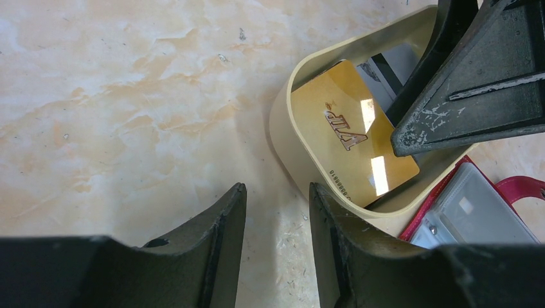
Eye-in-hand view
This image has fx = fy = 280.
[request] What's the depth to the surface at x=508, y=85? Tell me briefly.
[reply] Estimated at 12.7 centimeters.
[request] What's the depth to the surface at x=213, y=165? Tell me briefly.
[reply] Estimated at 16.5 centimeters.
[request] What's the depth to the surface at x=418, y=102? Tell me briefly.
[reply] Estimated at 13.7 centimeters.
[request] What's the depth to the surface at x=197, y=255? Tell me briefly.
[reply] Estimated at 6.2 centimeters.
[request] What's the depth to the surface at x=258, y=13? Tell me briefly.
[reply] Estimated at 20.8 centimeters.
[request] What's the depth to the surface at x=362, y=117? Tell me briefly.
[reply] Estimated at 17.2 centimeters.
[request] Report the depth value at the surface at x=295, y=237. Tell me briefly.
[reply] Looks like 16.9 centimeters.
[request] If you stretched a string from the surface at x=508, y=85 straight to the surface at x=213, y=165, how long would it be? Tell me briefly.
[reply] About 15.5 centimeters apart.
